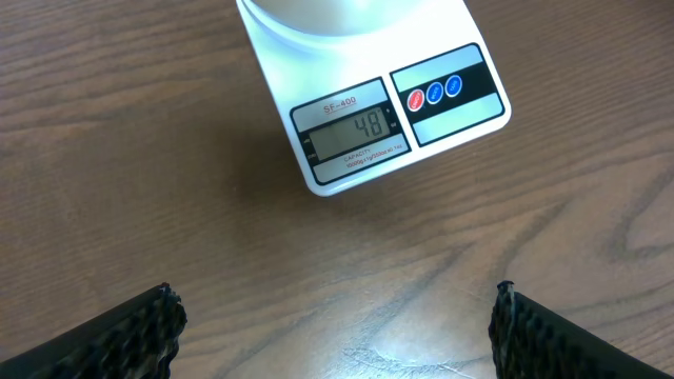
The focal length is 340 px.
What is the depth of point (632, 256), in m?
0.236
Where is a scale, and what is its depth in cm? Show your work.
Location: (390, 93)
Edge pixels: (275, 101), (474, 23)
Apparent span = √((474 − 275)² + (101 − 23)²) = 214 px
Real span ≈ 15.2 cm
Distance from the camera = focal length × real span ÷ apparent span = 340 × 15.2 ÷ 214 = 24.1 cm
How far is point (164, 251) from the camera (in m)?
0.223
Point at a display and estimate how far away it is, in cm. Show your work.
Location: (361, 127)
Edge pixels: (314, 146), (385, 119)
Apparent span = √((385 − 314)² + (146 − 119)²) = 76 px
Real span ≈ 5.1 cm
Distance from the camera = focal length × real span ÷ apparent span = 340 × 5.1 ÷ 76 = 22.8 cm
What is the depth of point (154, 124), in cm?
23.7
